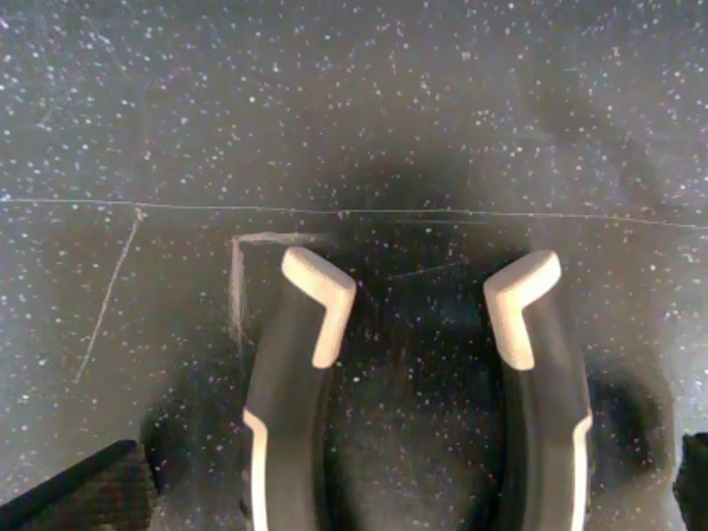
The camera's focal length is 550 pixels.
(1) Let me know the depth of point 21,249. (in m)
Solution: Approx. 0.10 m
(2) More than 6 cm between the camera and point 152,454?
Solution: Yes
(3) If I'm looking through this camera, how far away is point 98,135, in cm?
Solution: Approx. 10 cm
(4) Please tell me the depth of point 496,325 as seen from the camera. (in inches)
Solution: Approx. 3 in
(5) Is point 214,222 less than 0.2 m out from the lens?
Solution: Yes
